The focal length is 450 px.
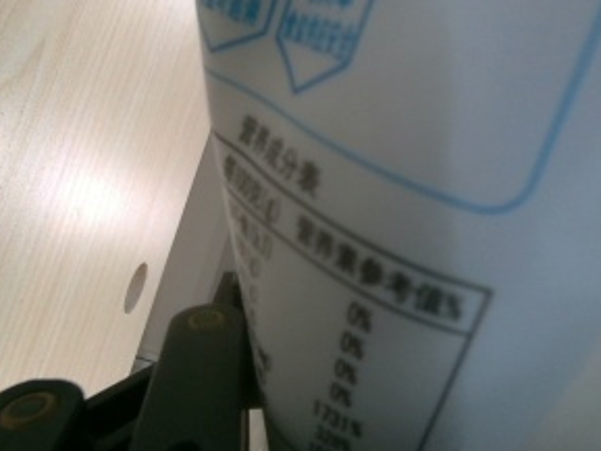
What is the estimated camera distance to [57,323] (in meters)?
0.33

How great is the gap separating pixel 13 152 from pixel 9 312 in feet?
0.33

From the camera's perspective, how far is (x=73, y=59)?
9.06 inches

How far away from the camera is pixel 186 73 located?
413 mm

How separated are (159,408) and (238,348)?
0.054ft

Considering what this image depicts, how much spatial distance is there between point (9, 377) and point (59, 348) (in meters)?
0.06

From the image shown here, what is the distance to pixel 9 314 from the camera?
0.26 m

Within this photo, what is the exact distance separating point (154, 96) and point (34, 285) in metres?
0.17

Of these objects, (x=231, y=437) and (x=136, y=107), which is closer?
(x=231, y=437)

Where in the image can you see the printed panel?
(454, 225)

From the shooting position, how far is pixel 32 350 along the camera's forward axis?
30.3 centimetres

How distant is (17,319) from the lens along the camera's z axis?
269mm

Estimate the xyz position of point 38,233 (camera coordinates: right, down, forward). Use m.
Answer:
(-0.147, 0.005, 0.257)

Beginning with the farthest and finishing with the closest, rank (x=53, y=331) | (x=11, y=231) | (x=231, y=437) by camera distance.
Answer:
(x=53, y=331) → (x=11, y=231) → (x=231, y=437)

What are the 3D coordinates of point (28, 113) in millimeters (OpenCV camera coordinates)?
(-125, -52, 208)

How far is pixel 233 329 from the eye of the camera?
0.260ft

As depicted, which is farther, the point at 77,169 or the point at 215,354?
the point at 77,169

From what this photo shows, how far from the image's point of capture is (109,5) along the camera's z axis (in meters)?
0.24
